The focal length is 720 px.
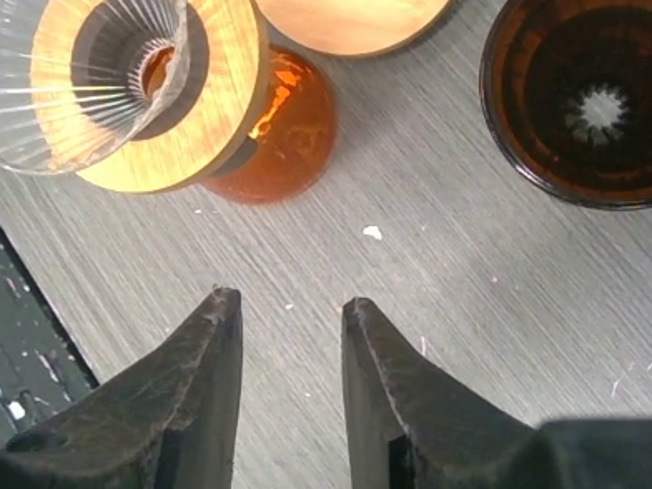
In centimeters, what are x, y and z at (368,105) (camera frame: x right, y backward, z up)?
(2.3, -39.3, 7.6)

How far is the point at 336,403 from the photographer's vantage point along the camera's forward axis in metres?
0.40

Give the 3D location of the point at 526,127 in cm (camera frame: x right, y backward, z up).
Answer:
(8.6, -31.2, 5.1)

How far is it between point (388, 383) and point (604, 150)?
29.9 cm

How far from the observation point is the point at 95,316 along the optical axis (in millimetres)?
440

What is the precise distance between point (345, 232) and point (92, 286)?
0.539 feet

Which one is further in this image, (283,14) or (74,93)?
(283,14)

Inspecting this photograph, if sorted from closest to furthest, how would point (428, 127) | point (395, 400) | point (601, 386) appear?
point (395, 400) < point (601, 386) < point (428, 127)

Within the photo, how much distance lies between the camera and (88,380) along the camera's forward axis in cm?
44.2

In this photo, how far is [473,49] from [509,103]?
0.08 metres

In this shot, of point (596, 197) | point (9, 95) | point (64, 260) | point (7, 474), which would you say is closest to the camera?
point (7, 474)

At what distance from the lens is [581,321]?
0.36 meters

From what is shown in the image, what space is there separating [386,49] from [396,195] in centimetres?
7.7

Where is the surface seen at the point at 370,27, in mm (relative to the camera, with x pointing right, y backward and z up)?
(22, -365, 111)

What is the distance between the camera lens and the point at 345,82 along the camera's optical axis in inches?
15.61

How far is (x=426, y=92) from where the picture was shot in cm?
38.3

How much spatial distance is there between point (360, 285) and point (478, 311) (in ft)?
0.21

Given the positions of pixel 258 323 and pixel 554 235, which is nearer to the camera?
pixel 554 235

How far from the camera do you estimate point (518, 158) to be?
0.954 ft

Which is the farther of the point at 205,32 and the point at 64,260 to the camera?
the point at 64,260

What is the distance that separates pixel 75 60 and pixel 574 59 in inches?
8.84

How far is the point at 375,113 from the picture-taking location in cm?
39.2

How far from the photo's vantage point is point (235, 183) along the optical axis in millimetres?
369
